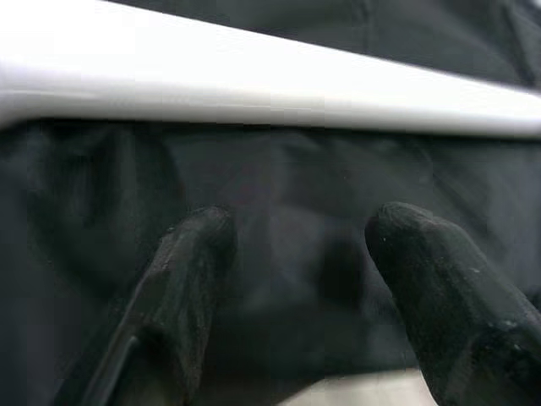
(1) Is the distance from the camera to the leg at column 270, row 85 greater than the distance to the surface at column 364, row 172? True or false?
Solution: false
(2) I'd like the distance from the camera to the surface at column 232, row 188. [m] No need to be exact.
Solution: 0.12 m
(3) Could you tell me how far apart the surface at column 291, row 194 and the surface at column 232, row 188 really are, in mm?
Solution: 21 mm
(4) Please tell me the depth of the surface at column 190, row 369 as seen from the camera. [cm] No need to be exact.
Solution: 7 cm
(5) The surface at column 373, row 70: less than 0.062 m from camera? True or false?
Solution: false
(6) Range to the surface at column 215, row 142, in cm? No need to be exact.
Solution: 13 cm
